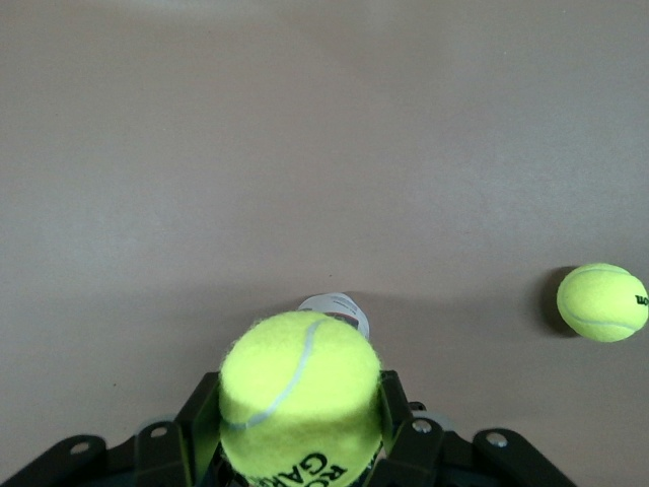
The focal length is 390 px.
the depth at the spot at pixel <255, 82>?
Approx. 41 centimetres

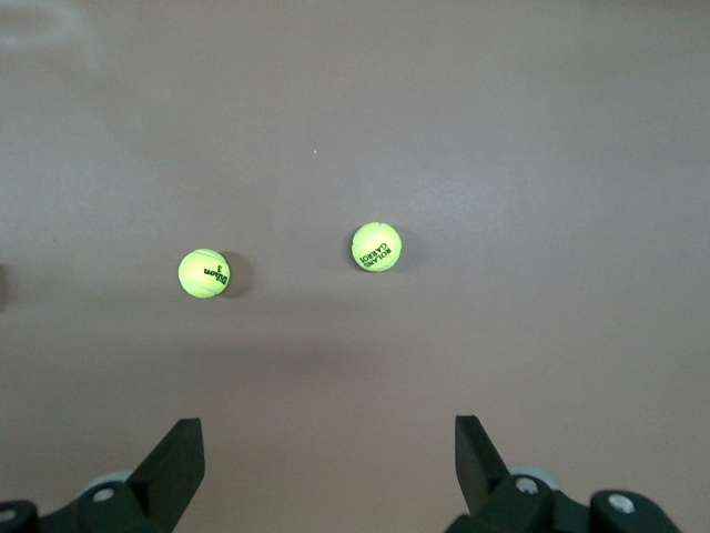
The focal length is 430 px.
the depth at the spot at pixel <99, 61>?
Approx. 62 centimetres

